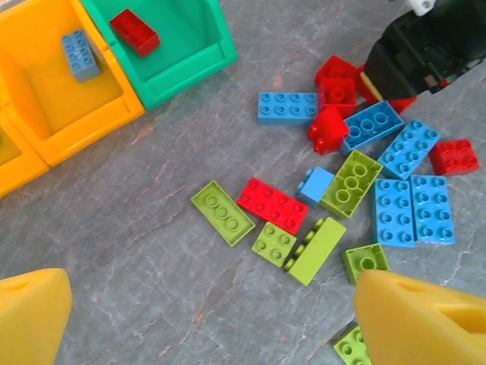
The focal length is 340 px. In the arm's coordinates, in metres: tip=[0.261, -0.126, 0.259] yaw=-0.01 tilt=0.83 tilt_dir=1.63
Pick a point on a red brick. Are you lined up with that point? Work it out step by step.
Red brick: pixel (134, 32)
Where the gripper would land if lowered straight down: (234, 291)
Offset right in the image ~ -0.113 m
Offset up in the image ~ 0.303 m
Image right, in the arm's axes = (cos(yaw), sin(yaw)) = (cos(-0.01), sin(-0.01)) = (1.000, -0.010)
Image up, in the arm's axes = (-sin(yaw), cos(yaw)) = (0.010, 1.000)
Move = offset right * image right + offset up * image up = -0.113 * (1.000, -0.010) + 0.303 * (0.010, 1.000) = (-0.110, 0.304) m
Goal = tip + move = (0.261, -0.126) + (-0.110, 0.304) = (0.151, 0.178) m
Distance to move = sqrt((-0.110)**2 + 0.304**2) = 0.323 m
Lined up (within 0.02 m)? 0.323 >= 0.02, so no
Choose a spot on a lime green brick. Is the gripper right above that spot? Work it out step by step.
Lime green brick: pixel (225, 212)
Where the gripper would land if lowered straight down: (234, 291)
Offset right in the image ~ -0.007 m
Offset up in the image ~ 0.076 m
Image right, in the arm's axes = (cos(yaw), sin(yaw)) = (cos(-0.01), sin(-0.01)) = (1.000, -0.010)
Image up, in the arm's axes = (-sin(yaw), cos(yaw)) = (0.010, 1.000)
Move = offset right * image right + offset up * image up = -0.007 * (1.000, -0.010) + 0.076 * (0.010, 1.000) = (-0.006, 0.076) m
Goal = tip + move = (0.261, -0.126) + (-0.006, 0.076) = (0.255, -0.050) m
Distance to move = sqrt((-0.006)**2 + 0.076**2) = 0.076 m
Lined up (within 0.02 m)? 0.076 >= 0.02, so no
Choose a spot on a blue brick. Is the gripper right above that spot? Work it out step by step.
Blue brick: pixel (81, 54)
Where the gripper would land if lowered straight down: (234, 291)
Offset right in the image ~ -0.179 m
Offset up in the image ~ 0.274 m
Image right, in the arm's axes = (cos(yaw), sin(yaw)) = (cos(-0.01), sin(-0.01)) = (1.000, -0.010)
Image up, in the arm's axes = (-sin(yaw), cos(yaw)) = (0.010, 1.000)
Move = offset right * image right + offset up * image up = -0.179 * (1.000, -0.010) + 0.274 * (0.010, 1.000) = (-0.176, 0.276) m
Goal = tip + move = (0.261, -0.126) + (-0.176, 0.276) = (0.085, 0.150) m
Distance to move = sqrt((-0.176)**2 + 0.276**2) = 0.327 m
Lined up (within 0.02 m)? 0.327 >= 0.02, so no
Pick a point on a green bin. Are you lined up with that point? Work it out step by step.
Green bin: pixel (194, 60)
Where the gripper would land if lowered straight down: (234, 291)
Offset right in the image ~ -0.033 m
Offset up in the image ~ 0.236 m
Image right, in the arm's axes = (cos(yaw), sin(yaw)) = (cos(-0.01), sin(-0.01)) = (1.000, -0.010)
Image up, in the arm's axes = (-sin(yaw), cos(yaw)) = (0.010, 1.000)
Move = offset right * image right + offset up * image up = -0.033 * (1.000, -0.010) + 0.236 * (0.010, 1.000) = (-0.031, 0.236) m
Goal = tip + move = (0.261, -0.126) + (-0.031, 0.236) = (0.230, 0.110) m
Distance to move = sqrt((-0.031)**2 + 0.236**2) = 0.238 m
Lined up (within 0.02 m)? 0.238 >= 0.02, so no
